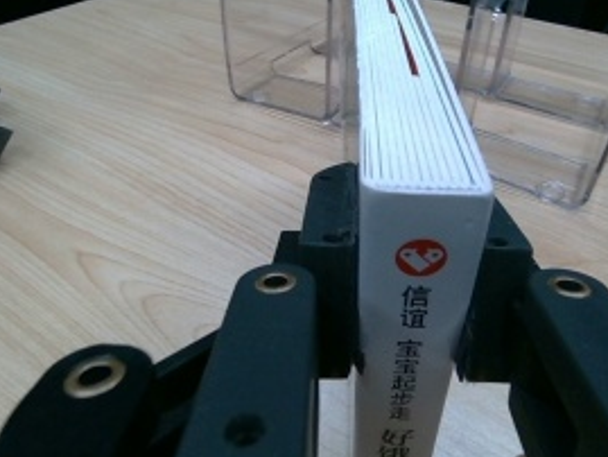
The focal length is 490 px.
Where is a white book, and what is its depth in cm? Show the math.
Location: (426, 197)
Endpoints: (361, 197), (492, 195)
Apparent span = sqrt((492 - 361)^2 + (197 - 195)^2) = 131 px
True span: about 1.8 cm
Depth = focal length * true span / apparent span = 490 * 1.8 / 131 = 6.7 cm
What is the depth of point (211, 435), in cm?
4.7
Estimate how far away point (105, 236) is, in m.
0.238
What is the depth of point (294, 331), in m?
0.061
